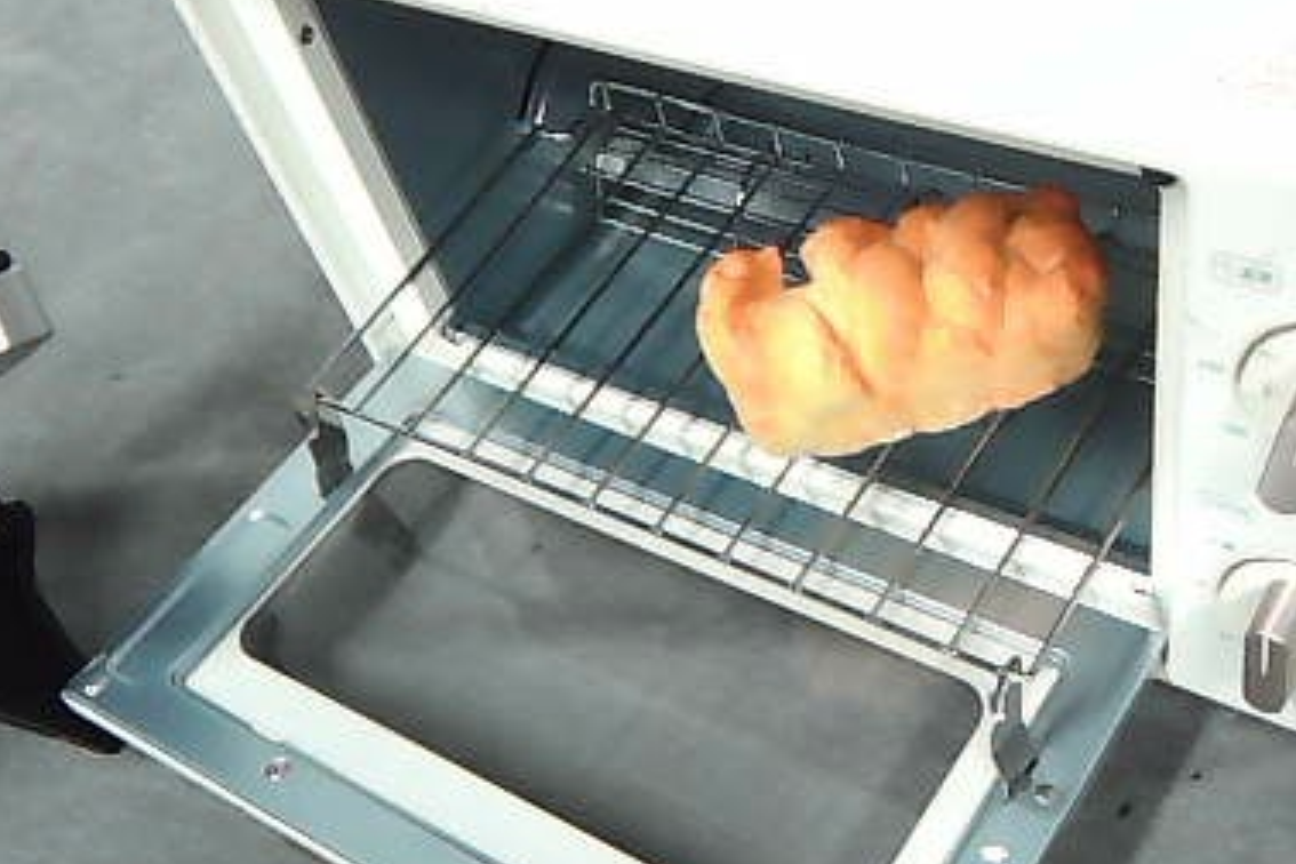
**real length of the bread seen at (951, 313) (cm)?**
Roughly 10.7 cm

